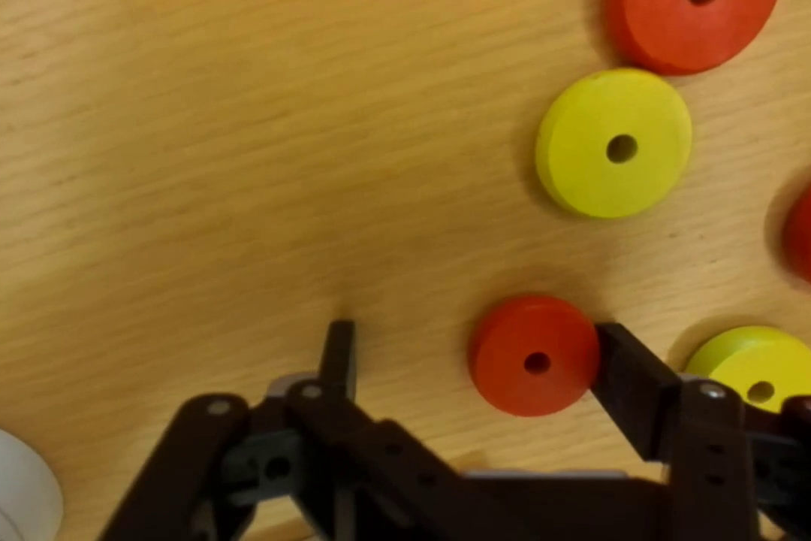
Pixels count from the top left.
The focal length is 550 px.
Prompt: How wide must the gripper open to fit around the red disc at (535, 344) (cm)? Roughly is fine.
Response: The true width of the red disc at (535, 344) is 4 cm.

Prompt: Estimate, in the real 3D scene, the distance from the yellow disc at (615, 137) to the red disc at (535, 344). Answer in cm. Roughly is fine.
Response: Between the yellow disc at (615, 137) and the red disc at (535, 344), the distance is 6 cm.

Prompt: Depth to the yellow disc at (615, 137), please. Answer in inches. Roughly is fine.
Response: The yellow disc at (615, 137) has a depth from the camera of 5 in.

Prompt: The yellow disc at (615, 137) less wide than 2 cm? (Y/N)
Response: N

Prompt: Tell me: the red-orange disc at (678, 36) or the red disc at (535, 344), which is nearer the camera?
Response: Of the red-orange disc at (678, 36) and the red disc at (535, 344), the camera is closer to the red-orange disc.

